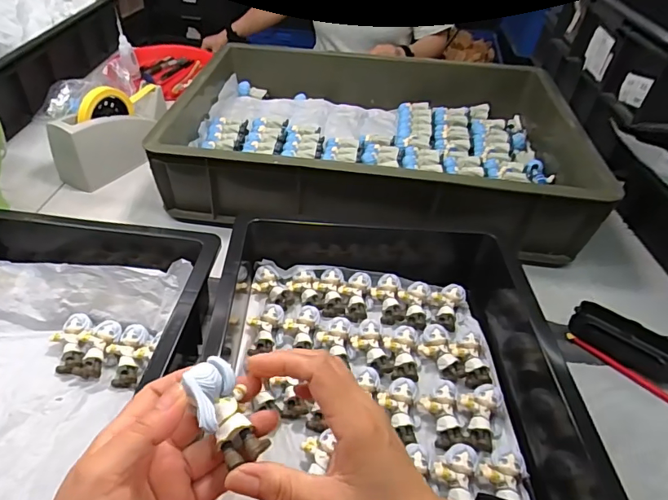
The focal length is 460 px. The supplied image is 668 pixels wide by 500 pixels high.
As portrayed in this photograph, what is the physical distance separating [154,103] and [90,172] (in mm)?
161

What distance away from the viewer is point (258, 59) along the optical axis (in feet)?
2.70

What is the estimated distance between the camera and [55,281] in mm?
469

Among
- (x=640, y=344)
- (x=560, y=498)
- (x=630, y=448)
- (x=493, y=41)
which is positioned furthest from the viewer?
(x=493, y=41)

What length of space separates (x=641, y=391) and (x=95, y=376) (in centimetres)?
52.2

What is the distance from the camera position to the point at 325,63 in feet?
2.73

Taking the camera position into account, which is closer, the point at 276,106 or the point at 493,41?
the point at 276,106

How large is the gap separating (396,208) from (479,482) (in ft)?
1.03

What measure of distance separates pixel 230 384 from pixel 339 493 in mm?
82

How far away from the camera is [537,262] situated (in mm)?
602

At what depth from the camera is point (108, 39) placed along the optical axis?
3.222ft

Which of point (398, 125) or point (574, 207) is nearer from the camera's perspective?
point (574, 207)

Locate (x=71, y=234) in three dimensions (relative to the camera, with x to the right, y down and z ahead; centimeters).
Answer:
(-30.2, -1.8, 50.1)

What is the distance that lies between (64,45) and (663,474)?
1052mm

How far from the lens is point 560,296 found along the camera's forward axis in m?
0.56

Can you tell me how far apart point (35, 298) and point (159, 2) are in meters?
1.87

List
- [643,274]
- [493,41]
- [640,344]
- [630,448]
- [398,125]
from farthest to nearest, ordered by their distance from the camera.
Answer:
1. [493,41]
2. [398,125]
3. [643,274]
4. [640,344]
5. [630,448]

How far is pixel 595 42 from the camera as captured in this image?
74.7cm

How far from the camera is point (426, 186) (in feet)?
1.85

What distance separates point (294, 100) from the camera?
0.83m

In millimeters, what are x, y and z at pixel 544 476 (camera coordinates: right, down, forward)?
(176, 192, 400)

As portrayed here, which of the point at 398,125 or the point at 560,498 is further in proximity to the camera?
the point at 398,125

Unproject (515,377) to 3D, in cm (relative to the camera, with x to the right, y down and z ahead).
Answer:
(17.9, 12.7, 47.0)
